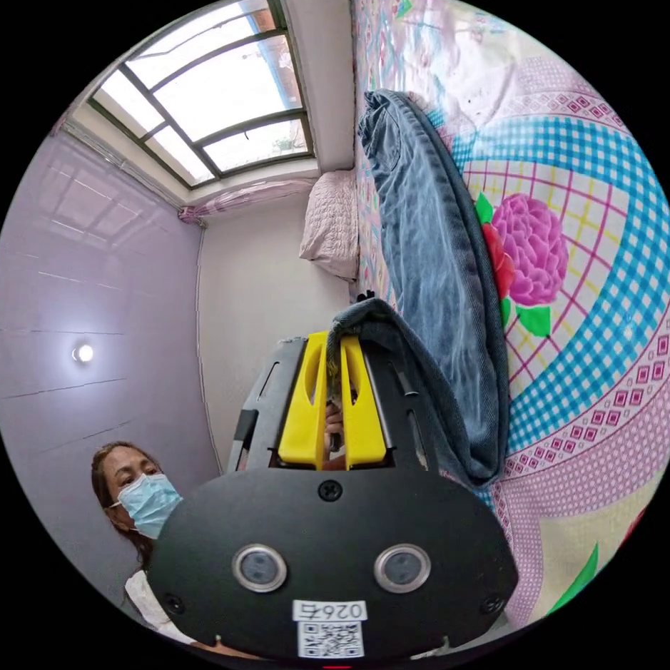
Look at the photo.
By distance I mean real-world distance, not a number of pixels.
> distance from point (181, 288) to point (482, 275)?
2.99 meters.
> Checking: how far is point (275, 173) from point (174, 424)?
3.20 meters.
> From this vantage point, how far off is point (390, 179)?
0.42 meters.
> What depth would a depth sensor at the camera report for point (170, 261)?
1.93 meters.
> So how far away from us is point (493, 239) in this picture?
0.14 meters.
